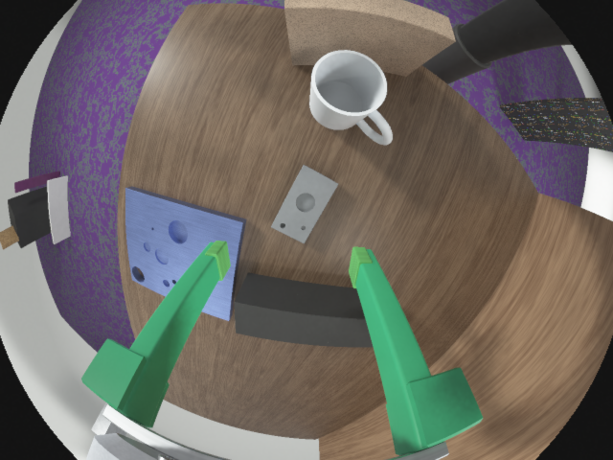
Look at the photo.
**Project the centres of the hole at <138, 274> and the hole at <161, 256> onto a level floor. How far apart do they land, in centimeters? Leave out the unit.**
9.0

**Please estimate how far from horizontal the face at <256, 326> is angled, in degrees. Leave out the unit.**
0

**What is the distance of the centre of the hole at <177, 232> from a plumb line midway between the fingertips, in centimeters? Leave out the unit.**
16.9

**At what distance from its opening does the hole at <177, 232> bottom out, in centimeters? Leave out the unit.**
1.1

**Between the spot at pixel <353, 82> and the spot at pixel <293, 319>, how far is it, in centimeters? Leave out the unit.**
28.7

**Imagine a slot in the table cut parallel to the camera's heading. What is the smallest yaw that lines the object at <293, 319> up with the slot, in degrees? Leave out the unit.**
79

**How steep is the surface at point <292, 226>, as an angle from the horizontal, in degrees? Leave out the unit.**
0

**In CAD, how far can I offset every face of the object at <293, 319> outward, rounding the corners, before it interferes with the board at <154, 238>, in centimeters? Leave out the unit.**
1.6

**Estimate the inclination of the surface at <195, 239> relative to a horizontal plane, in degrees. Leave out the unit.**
0

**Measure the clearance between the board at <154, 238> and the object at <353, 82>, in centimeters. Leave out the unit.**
15.2

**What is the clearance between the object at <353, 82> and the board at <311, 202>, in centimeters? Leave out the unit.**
5.3

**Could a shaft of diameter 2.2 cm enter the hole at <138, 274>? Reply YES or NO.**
YES

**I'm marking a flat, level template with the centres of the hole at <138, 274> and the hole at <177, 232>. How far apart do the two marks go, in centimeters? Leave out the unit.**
14.8

